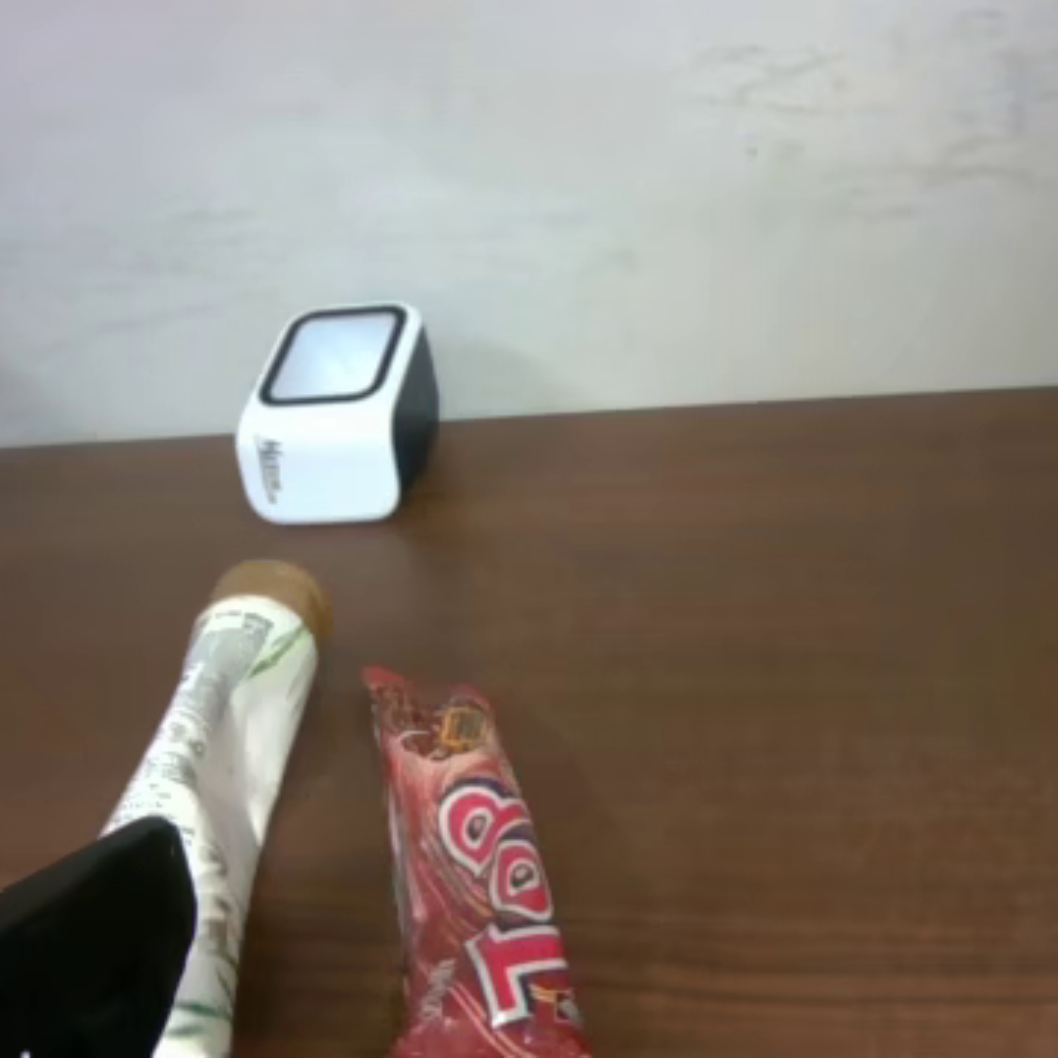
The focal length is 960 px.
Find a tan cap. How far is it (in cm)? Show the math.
Location: (272, 582)
Edges: (230, 572), (328, 613)
Span in the image = sqrt((328 - 230)^2 + (613 - 572)^2) = 106 px
Actual span: about 4.3 cm
Depth = focal length * actual span / span in the image = 960 * 4.3 / 106 = 38.9 cm
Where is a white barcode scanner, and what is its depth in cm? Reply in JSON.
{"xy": [340, 422], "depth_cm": 51.2}
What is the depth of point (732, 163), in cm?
55.6
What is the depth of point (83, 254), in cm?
62.1
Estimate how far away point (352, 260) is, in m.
0.607
